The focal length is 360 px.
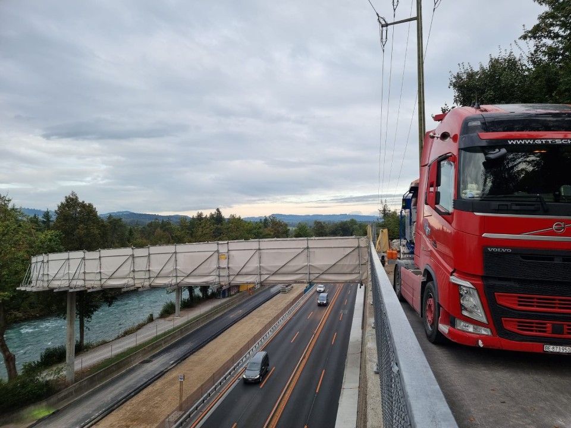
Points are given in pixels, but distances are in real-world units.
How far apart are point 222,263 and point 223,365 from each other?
7.93 meters

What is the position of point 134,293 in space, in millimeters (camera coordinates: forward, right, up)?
(63344, -26604, -14060)

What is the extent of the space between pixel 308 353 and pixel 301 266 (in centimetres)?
1128

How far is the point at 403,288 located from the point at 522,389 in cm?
487

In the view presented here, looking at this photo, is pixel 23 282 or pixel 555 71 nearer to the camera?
pixel 555 71

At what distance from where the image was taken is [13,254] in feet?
95.5

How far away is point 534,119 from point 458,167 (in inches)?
50.1

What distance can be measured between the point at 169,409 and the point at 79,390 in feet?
25.6

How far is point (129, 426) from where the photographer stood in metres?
19.0

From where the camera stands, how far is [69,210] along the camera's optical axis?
4506cm

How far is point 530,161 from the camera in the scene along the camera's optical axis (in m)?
5.23

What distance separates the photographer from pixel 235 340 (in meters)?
33.7

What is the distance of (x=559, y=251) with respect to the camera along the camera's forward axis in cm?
475

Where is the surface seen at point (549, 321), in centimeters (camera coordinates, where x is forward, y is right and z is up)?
(483, 353, -145)

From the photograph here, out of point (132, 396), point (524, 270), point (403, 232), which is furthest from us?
point (132, 396)

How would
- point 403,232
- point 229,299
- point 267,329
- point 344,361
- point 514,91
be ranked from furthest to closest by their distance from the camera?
point 229,299
point 267,329
point 344,361
point 403,232
point 514,91

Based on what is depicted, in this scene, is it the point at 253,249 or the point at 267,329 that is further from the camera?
the point at 267,329

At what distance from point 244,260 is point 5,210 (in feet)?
72.6

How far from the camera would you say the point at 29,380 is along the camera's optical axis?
22.1m

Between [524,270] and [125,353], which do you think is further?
[125,353]

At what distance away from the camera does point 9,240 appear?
28547 mm

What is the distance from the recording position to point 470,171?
17.7 feet

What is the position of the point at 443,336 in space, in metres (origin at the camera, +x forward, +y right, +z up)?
(5.98, 2.62, -2.04)
